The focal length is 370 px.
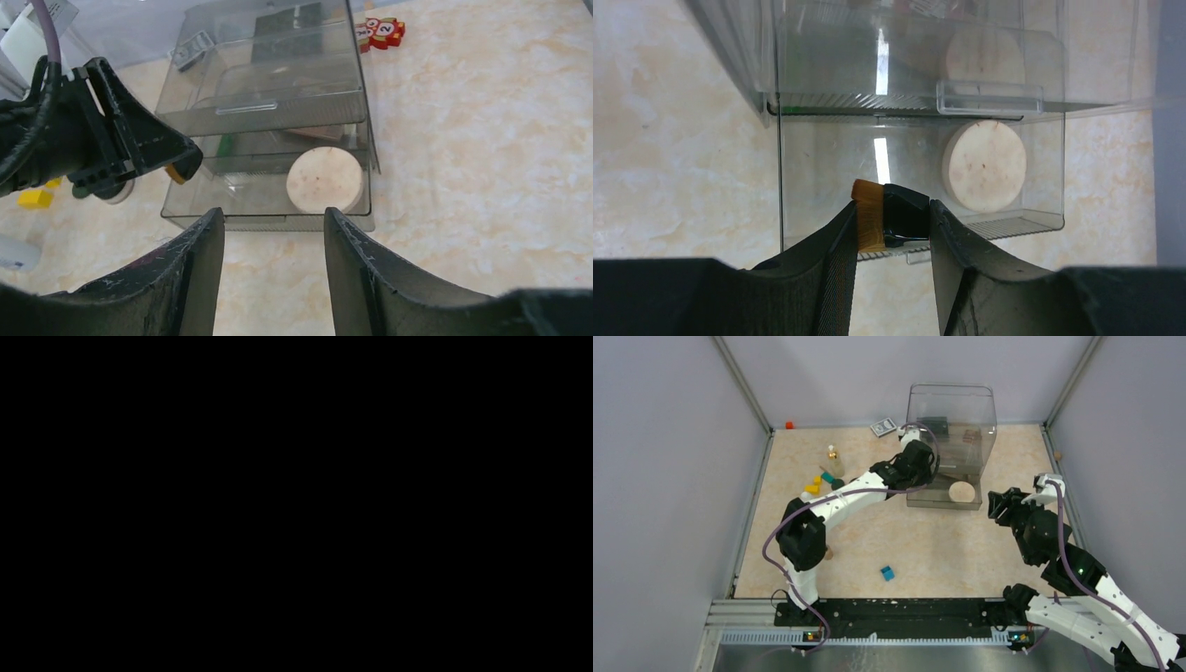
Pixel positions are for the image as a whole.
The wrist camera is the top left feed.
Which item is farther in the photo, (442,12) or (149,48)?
(149,48)

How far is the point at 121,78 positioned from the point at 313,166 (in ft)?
1.789

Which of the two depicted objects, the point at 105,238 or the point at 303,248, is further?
the point at 105,238

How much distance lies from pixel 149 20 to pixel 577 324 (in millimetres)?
815

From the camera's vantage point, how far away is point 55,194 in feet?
2.096

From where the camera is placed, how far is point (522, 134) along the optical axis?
45.9cm

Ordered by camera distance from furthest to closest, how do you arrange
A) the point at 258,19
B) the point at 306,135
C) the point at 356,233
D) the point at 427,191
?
1. the point at 258,19
2. the point at 306,135
3. the point at 427,191
4. the point at 356,233

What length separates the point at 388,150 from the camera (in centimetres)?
50.0

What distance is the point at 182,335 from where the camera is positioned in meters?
0.082

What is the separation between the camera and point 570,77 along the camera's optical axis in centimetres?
48.0

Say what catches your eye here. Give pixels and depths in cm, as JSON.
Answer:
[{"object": "dark square palette", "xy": [287, 26], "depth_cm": 63.3}]

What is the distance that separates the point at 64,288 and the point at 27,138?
1.350ft

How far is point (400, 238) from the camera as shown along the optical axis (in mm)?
437

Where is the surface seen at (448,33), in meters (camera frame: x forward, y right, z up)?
(0.572, 0.236, 0.209)

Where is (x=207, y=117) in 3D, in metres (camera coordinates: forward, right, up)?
(0.415, -0.102, 0.058)

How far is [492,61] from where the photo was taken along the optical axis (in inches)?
20.67

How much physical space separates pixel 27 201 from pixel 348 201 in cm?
56.6

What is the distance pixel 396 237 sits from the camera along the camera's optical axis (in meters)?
0.439
